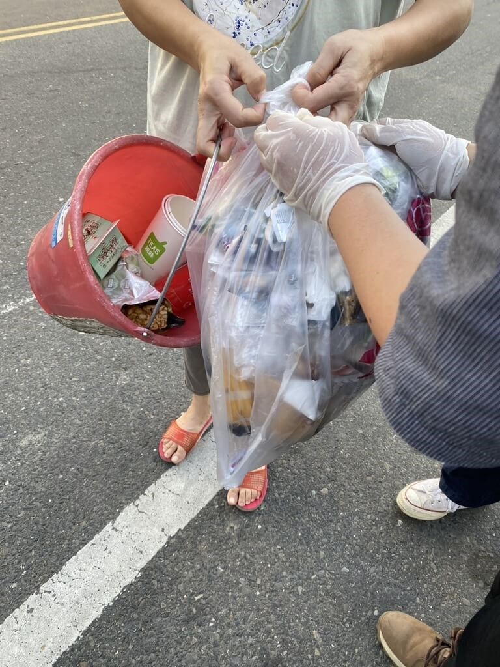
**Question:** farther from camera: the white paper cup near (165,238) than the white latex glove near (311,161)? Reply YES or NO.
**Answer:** YES

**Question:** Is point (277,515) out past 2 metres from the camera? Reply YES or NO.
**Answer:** NO

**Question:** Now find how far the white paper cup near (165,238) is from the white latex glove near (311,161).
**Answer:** 0.27 metres

